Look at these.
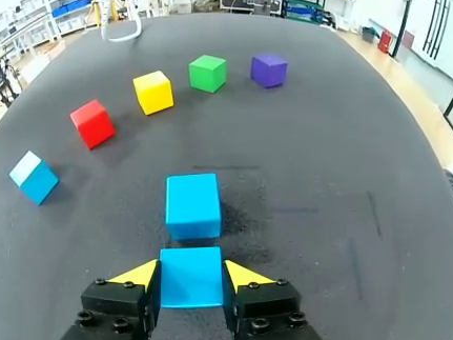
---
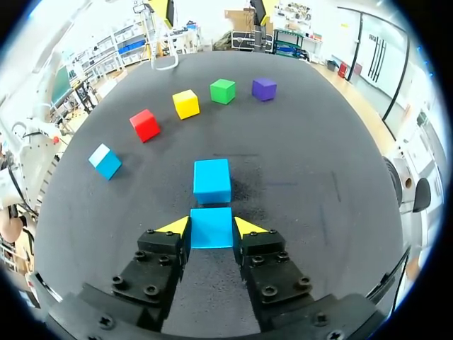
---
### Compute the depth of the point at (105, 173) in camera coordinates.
15 centimetres

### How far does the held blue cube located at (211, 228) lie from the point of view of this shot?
9 centimetres

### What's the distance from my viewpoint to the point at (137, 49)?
286 centimetres

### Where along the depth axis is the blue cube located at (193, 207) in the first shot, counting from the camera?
12 centimetres

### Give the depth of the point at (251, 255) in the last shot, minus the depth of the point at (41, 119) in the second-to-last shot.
-14 centimetres

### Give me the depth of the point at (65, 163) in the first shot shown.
17 centimetres

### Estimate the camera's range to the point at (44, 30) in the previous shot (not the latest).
262 centimetres

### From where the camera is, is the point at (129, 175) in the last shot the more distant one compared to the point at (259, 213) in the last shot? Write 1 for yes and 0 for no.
1

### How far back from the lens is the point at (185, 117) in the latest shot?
21 centimetres

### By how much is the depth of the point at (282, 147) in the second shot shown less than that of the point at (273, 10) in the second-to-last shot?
258 centimetres

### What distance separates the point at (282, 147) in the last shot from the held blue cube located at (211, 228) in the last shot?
13 centimetres

